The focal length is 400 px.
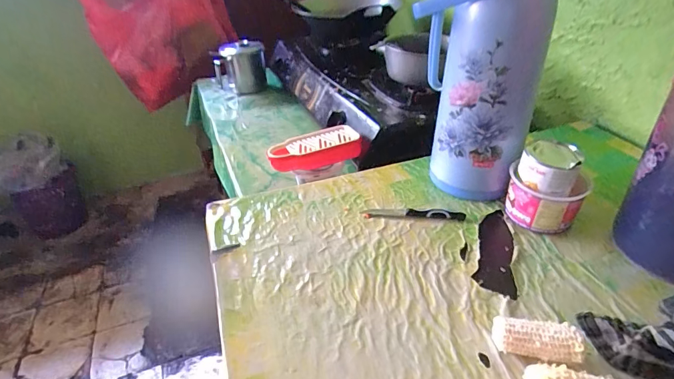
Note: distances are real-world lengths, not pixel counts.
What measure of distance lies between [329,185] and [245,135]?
17.98 inches

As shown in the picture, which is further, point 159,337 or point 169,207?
point 169,207

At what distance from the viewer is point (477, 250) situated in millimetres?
537

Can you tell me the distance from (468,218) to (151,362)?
1130 mm

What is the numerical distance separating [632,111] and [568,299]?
521 mm

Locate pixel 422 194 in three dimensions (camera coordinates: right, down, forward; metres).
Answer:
(0.141, 0.008, 0.657)

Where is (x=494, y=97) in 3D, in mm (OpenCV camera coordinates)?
(214, -125, 540)

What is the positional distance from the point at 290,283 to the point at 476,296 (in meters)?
0.228

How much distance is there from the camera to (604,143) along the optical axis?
76.0 cm

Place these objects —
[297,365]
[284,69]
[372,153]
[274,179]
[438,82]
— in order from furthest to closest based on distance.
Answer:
[284,69] > [274,179] > [372,153] > [438,82] > [297,365]

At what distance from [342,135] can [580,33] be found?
55.5 centimetres

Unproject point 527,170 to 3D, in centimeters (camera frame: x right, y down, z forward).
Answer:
(26.0, -2.6, 54.0)

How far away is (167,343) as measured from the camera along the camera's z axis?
128.9 cm

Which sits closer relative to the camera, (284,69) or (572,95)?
(572,95)

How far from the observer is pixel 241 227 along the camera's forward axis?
1.988ft

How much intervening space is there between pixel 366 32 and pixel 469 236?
2.688 ft

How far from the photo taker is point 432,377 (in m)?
0.394

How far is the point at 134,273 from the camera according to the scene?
5.217 ft

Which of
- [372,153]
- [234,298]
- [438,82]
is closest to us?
[234,298]

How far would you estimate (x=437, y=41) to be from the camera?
2.025ft

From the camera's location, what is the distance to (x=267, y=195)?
668 mm

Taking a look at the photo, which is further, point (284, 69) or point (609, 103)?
point (284, 69)

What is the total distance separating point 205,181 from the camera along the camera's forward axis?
1.912m
